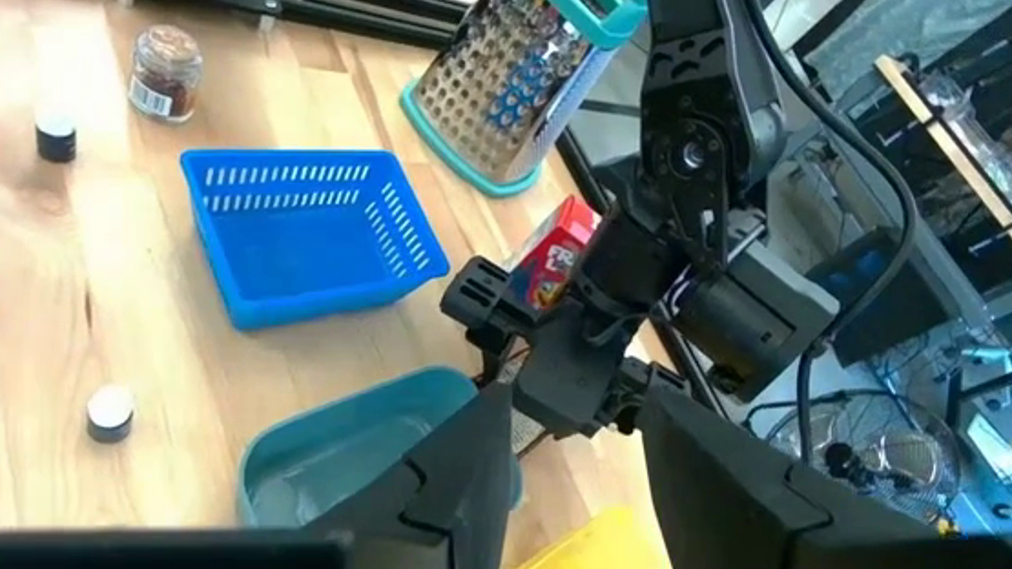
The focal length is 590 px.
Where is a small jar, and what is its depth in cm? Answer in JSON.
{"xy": [168, 57], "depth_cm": 38.9}
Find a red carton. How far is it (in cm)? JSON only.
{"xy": [544, 258], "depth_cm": 44.8}
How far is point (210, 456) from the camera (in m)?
0.335
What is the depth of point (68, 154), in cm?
36.8
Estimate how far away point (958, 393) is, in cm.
317.7
